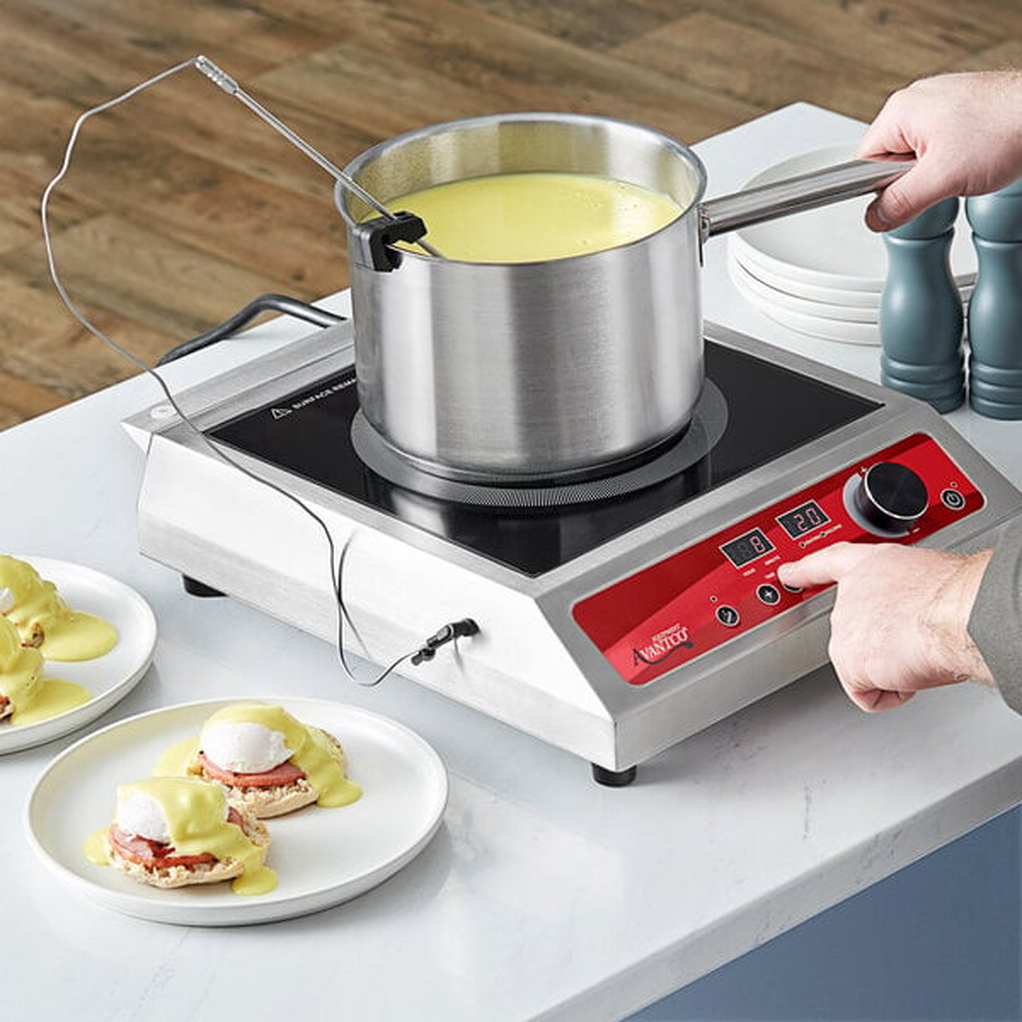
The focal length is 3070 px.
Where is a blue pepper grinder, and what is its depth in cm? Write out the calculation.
Position in the image: (924, 312)
Opposite edges: (920, 213), (925, 401)
Size in pixels = √((925 − 920)² + (401 − 213)²) = 188 px
True size ≈ 12.3 cm
Distance = focal length × true size ÷ size in pixels = 3070 × 12.3 ÷ 188 = 200.9 cm
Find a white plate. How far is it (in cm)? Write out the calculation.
Position in the image: (295, 838)
Opposite edges: (26, 825), (442, 811)
Size in pixels = √((442 − 26)² + (825 − 811)²) = 416 px
True size ≈ 22.7 cm
Distance = focal length × true size ÷ size in pixels = 3070 × 22.7 ÷ 416 = 167.5 cm
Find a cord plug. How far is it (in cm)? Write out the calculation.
Position in the image: (445, 637)
Opposite edges: (413, 660), (474, 622)
Size in pixels = √((474 − 413)² + (660 − 622)²) = 72 px
True size ≈ 4.0 cm
Distance = focal length × true size ÷ size in pixels = 3070 × 4.0 ÷ 72 = 170.6 cm
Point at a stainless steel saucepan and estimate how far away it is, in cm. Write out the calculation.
Position in the image: (557, 314)
Opposite edges: (363, 406), (905, 166)
Size in pixels = √((905 − 363)² + (406 − 166)²) = 593 px
True size ≈ 34.0 cm
Distance = focal length × true size ÷ size in pixels = 3070 × 34.0 ÷ 593 = 176.0 cm
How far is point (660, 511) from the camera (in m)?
1.786
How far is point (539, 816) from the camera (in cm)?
169.5
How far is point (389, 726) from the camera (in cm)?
173.4
